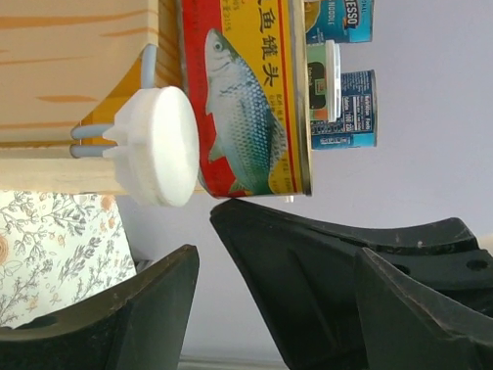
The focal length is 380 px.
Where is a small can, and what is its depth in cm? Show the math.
Position in the image: (244, 37)
Endpoints: (186, 82), (305, 76)
Span in the image = √((305 − 186)² + (82 − 76)²) = 119 px
Physical span ≈ 4.3 cm
Depth = focal length × physical span / span in the image = 380 × 4.3 / 119 = 13.7 cm
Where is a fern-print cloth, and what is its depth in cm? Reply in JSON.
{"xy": [41, 252], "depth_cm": 48.0}
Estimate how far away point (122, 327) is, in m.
0.083
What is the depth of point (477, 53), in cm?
53.6
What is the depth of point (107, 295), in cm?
9.3
